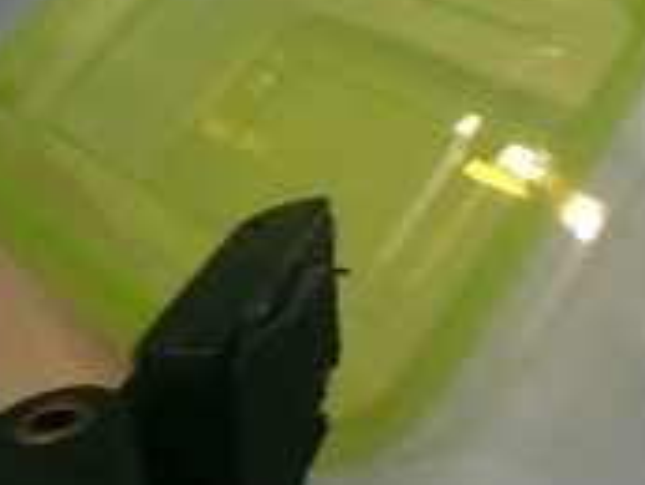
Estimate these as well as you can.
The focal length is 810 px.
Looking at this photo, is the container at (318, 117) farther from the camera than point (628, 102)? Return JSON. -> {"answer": true}
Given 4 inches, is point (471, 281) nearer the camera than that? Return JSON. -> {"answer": false}
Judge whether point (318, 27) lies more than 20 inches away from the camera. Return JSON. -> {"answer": false}
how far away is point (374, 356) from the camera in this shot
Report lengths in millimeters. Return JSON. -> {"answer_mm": 186}
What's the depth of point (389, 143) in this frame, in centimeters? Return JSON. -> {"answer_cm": 21.0}
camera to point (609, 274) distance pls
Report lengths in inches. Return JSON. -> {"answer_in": 6.5}
